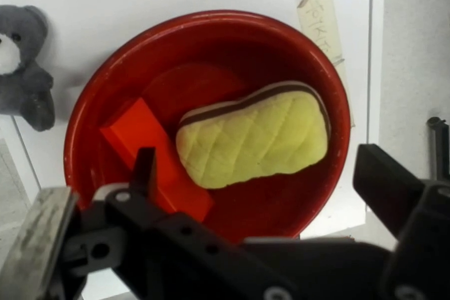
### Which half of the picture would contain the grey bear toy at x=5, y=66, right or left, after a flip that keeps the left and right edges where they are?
left

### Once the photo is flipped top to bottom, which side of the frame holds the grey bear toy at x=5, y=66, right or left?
left

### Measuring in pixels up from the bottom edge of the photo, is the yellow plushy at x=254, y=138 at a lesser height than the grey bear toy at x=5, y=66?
yes

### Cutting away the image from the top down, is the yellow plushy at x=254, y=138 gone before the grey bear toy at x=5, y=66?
no

